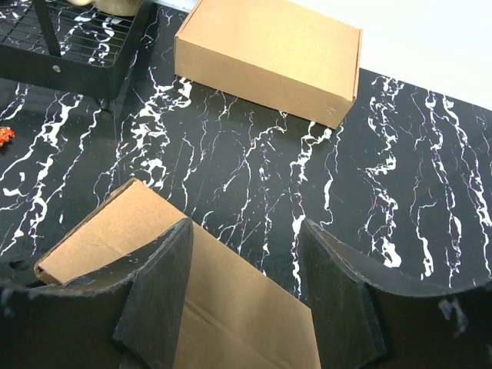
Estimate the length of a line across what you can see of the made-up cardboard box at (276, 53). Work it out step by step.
Actual span ≈ 25.9 cm
Edge pixels: (184, 21), (357, 81)
Span in pixels = sqrt((357 - 184)^2 + (81 - 21)^2) = 183 px
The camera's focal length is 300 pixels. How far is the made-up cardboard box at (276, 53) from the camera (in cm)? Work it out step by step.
Depth = focal length * actual span / span in pixels = 300 * 25.9 / 183 = 42.5 cm
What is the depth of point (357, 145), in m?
0.46
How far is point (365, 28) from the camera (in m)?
0.52
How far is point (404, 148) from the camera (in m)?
0.48
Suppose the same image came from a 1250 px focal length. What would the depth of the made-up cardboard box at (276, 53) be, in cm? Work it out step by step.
Depth = focal length * actual span / span in pixels = 1250 * 25.9 / 183 = 176.9 cm
